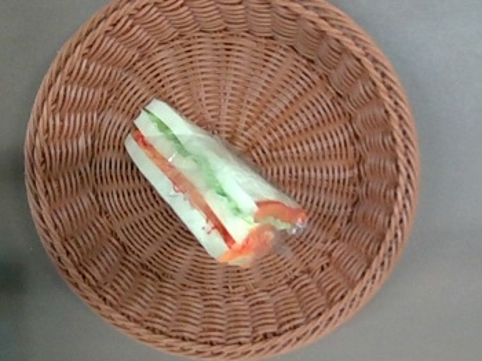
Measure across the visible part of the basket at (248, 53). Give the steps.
Physical size ≈ 29.0 cm
Edge pixels: (26, 166), (417, 166)
Size in pixels = 417 − 26 = 391 px
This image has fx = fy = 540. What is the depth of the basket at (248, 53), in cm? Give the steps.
Distance from the camera = focal length × physical size ÷ size in pixels = 540 × 29.0 ÷ 391 = 40.1 cm
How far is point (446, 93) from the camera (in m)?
0.43
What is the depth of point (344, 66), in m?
0.39
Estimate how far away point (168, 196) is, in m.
0.36
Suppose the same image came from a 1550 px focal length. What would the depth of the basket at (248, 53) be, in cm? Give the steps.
Distance from the camera = focal length × physical size ÷ size in pixels = 1550 × 29.0 ÷ 391 = 115.0 cm
